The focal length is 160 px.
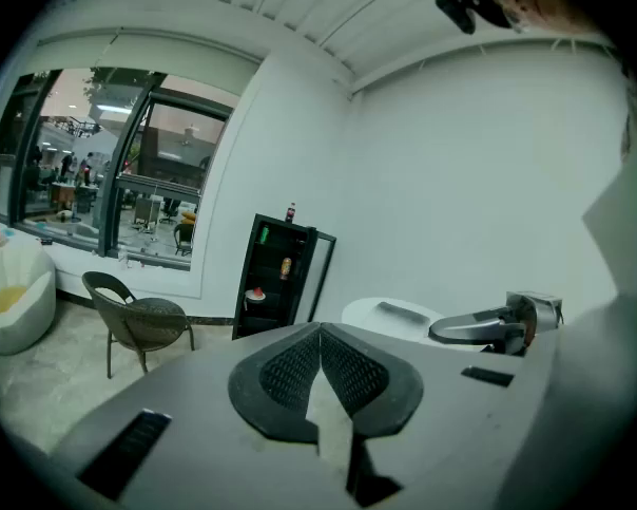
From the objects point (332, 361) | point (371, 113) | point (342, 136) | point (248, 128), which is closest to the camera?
point (332, 361)

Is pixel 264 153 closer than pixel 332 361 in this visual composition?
No

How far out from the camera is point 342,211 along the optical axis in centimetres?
128.9

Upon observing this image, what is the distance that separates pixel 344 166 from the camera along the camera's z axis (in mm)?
1317

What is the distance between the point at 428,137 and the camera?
77.7cm

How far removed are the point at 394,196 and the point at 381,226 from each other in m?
0.22

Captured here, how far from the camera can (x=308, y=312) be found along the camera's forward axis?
52.59 inches

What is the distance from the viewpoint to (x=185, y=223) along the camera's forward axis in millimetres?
1108

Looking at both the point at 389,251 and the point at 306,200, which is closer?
the point at 389,251

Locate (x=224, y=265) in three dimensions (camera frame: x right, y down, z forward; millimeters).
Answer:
(-732, 87, 1132)

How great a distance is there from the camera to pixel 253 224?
864 mm

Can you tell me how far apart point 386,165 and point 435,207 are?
1.592 ft

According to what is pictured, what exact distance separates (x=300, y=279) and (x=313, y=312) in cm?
47.1

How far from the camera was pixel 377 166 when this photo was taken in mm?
1070

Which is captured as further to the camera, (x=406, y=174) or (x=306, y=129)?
(x=306, y=129)

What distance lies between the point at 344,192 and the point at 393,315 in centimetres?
128.5

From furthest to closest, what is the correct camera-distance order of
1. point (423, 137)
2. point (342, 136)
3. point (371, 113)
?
point (342, 136) → point (371, 113) → point (423, 137)

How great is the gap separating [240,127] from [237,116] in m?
0.10

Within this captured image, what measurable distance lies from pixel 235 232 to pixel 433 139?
1.53 meters

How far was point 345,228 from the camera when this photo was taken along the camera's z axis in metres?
1.25

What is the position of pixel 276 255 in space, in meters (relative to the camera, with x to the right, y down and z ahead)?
(-0.316, 0.001, 1.185)

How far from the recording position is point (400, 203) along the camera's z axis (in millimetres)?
927

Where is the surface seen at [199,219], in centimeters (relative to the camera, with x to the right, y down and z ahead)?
(-84.0, -24.8, 95.9)
